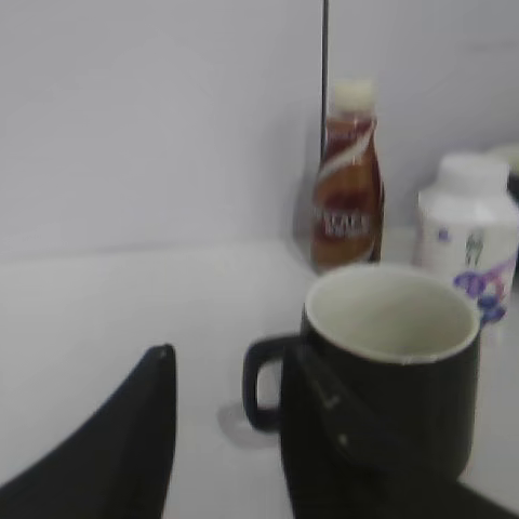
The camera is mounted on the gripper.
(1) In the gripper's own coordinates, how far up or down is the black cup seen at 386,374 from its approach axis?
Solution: You'd move 58 millimeters down.
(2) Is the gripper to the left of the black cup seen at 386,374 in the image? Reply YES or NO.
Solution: YES
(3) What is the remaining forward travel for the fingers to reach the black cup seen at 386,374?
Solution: About 93 millimeters along the axis.
